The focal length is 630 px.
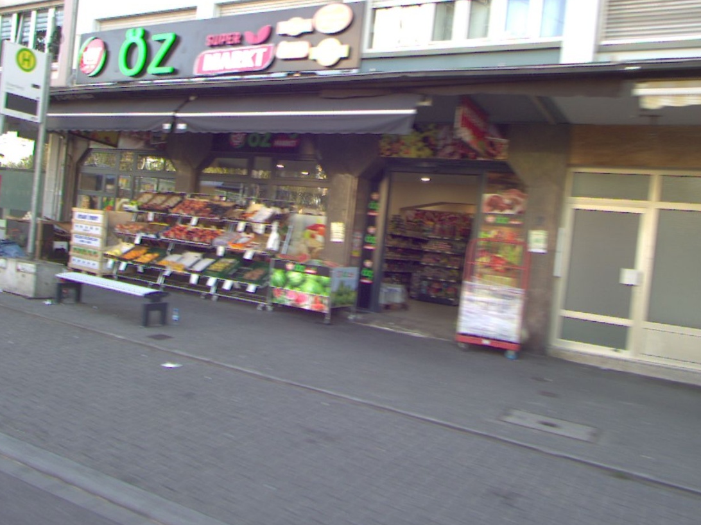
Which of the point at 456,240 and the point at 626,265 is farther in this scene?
the point at 456,240

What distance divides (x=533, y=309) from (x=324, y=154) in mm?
4252

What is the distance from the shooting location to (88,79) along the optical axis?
11.3m

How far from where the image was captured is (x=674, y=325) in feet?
28.6

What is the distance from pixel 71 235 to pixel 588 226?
34.5 ft

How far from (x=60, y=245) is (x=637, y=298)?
36.0 ft

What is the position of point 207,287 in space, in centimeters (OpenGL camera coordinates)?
(-275, -45, -1195)

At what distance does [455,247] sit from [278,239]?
17.3 ft

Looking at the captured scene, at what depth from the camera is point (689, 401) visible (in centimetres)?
738

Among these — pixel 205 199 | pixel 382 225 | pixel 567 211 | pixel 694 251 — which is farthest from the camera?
pixel 205 199

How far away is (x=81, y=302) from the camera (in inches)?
370

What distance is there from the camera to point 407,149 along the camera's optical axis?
33.5ft

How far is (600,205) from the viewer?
9.09 meters

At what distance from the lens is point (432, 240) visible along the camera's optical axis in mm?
14902

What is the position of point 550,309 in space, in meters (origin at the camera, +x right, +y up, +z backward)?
(2.80, -0.64, -9.12)

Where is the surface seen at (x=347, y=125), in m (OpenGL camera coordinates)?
(-0.05, 1.71, -8.18)

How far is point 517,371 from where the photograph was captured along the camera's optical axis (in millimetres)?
7962

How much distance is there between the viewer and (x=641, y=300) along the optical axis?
8862 mm

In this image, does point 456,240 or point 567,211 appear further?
point 456,240

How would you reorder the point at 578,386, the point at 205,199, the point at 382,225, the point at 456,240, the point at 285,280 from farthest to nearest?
the point at 456,240, the point at 205,199, the point at 382,225, the point at 285,280, the point at 578,386

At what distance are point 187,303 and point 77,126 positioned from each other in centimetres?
359

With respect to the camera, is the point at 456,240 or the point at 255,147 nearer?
the point at 255,147

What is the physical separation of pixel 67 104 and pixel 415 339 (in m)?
7.54
